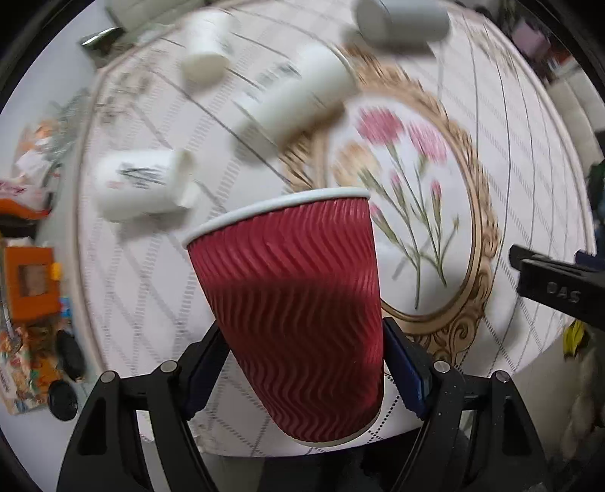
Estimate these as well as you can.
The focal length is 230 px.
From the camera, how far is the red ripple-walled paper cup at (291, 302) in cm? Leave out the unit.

6.9

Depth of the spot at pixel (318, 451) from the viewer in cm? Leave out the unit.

17.9

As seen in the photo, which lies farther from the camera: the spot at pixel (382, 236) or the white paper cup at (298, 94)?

spot at pixel (382, 236)

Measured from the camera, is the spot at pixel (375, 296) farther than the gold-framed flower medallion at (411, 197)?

no

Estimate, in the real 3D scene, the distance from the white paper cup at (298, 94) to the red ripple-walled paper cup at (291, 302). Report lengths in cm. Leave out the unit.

15.1

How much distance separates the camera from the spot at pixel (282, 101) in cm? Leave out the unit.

14.2

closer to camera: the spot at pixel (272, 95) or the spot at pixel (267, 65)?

spot at pixel (272, 95)

